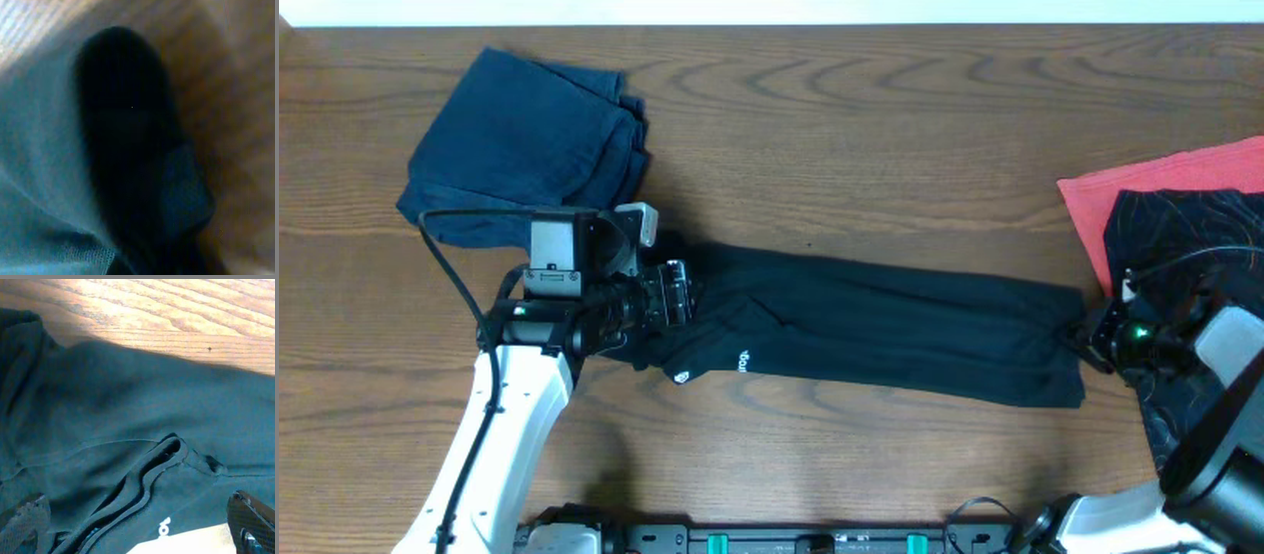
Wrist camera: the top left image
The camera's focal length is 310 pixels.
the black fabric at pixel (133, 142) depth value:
93 millimeters
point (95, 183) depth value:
97 millimeters
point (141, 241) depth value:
83 millimeters
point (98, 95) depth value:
94 millimeters
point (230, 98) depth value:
75 millimeters
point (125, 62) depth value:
88 millimeters
